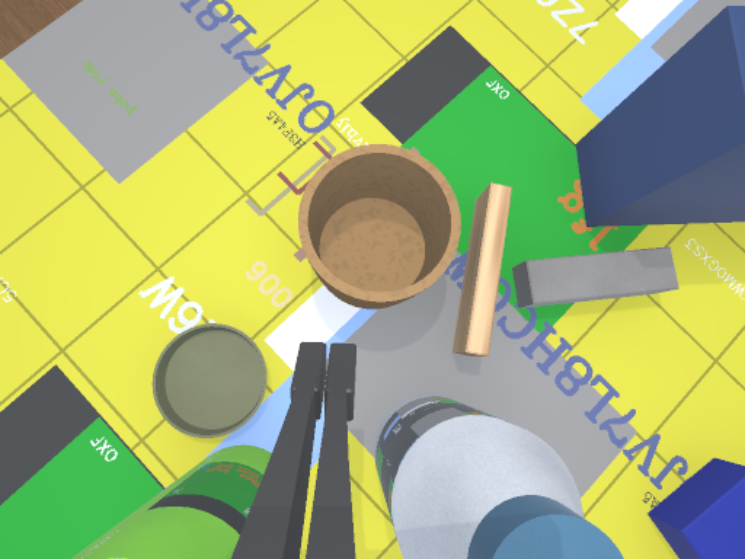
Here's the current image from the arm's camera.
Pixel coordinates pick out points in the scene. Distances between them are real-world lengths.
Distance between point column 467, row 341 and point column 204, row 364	127 mm
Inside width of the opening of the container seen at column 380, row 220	59 mm
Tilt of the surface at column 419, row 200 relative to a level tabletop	87°
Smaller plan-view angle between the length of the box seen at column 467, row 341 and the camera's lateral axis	79°
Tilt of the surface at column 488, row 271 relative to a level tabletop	1°
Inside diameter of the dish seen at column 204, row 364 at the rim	50 mm
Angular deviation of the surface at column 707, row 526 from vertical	90°
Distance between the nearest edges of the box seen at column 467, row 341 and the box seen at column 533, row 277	14 mm
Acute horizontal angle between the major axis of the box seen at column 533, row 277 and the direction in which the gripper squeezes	8°
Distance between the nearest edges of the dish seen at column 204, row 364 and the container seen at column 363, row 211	43 mm
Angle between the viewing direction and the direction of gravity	10°
